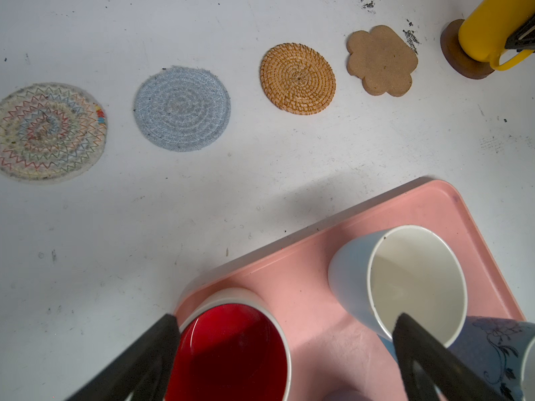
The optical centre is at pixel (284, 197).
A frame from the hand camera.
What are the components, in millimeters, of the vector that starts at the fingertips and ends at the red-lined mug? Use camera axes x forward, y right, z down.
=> (119, -50, 88)
